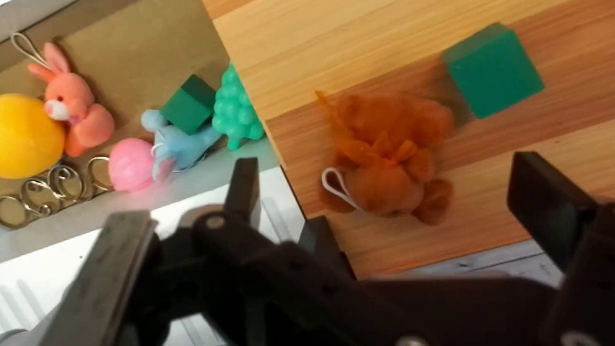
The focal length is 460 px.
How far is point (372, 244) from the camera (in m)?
0.25
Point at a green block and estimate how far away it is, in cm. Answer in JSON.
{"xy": [497, 74], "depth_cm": 18.6}
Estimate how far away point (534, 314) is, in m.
0.09
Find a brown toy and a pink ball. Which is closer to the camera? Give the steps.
Brown toy: pixel (380, 175), depth ≈ 21.2 cm
Pink ball: pixel (131, 163), depth ≈ 34.7 cm
Depths: 21.2 < 34.7
Answer: brown toy
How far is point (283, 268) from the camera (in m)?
0.09
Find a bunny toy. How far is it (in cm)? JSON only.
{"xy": [74, 103], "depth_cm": 34.4}
